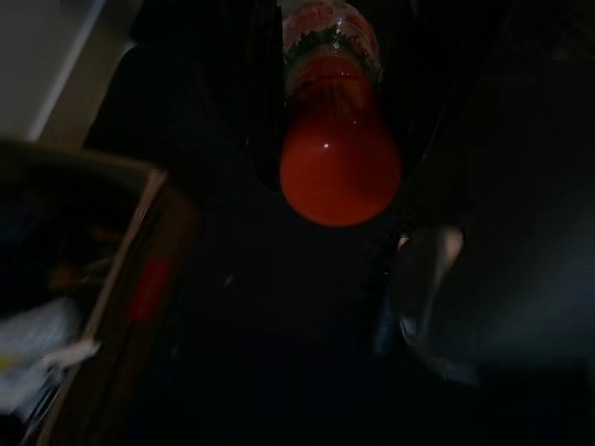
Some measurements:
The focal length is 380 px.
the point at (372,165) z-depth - 7.1 centimeters.
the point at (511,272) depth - 17.9 centimeters.
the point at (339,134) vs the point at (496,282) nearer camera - The point at (339,134).
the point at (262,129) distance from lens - 7.4 centimeters.
